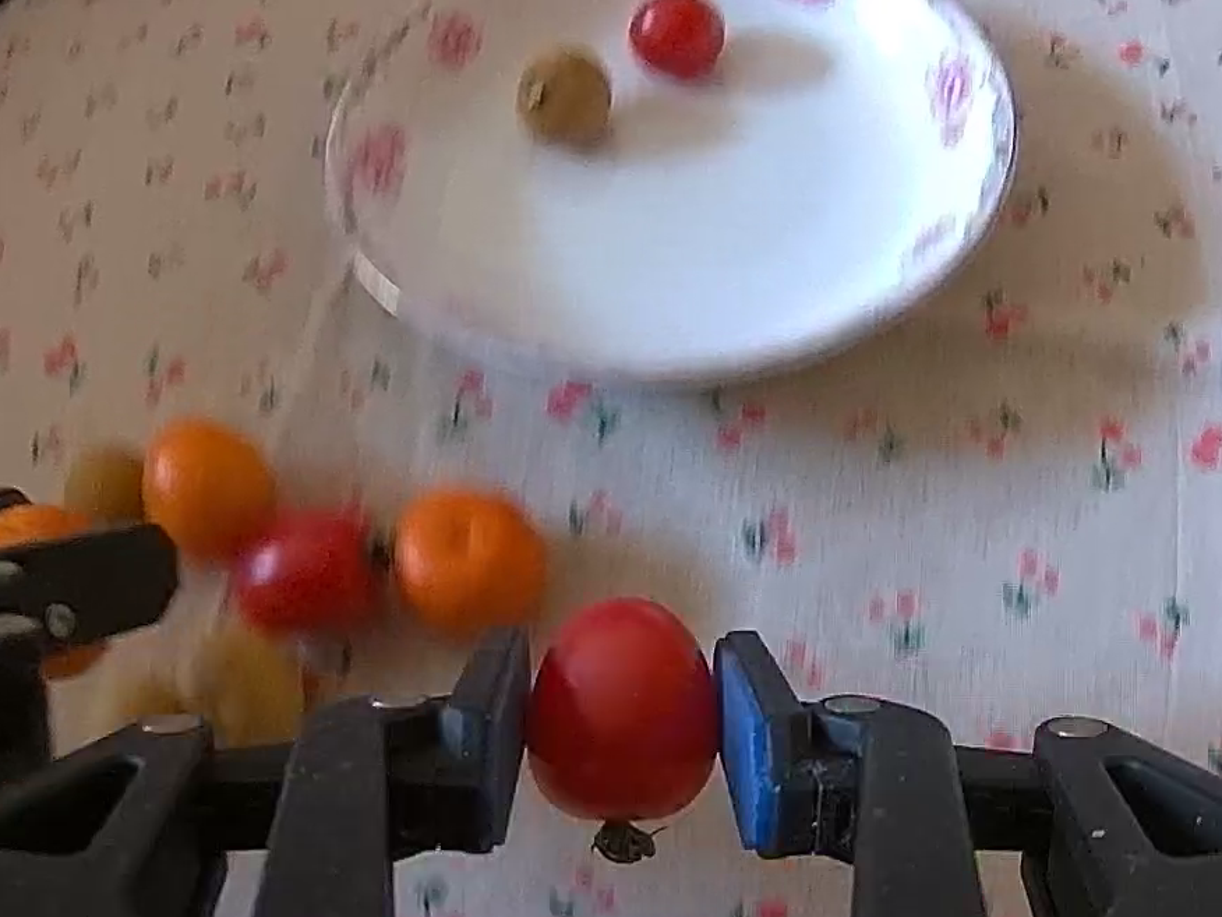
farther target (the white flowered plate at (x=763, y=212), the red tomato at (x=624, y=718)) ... The white flowered plate
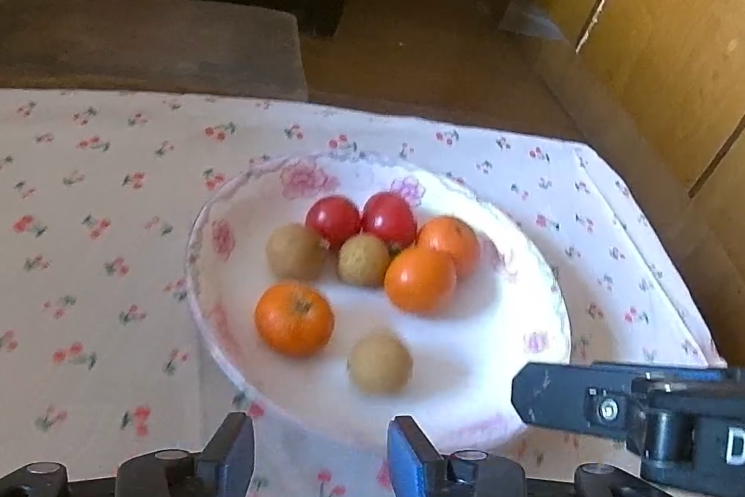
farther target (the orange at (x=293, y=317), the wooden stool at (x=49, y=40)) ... The wooden stool
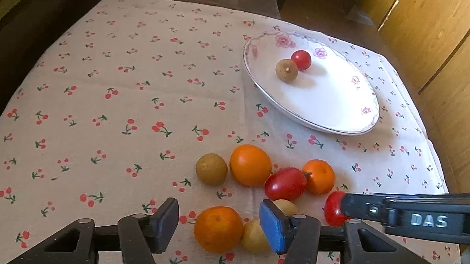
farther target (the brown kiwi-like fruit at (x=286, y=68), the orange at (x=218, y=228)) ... The brown kiwi-like fruit
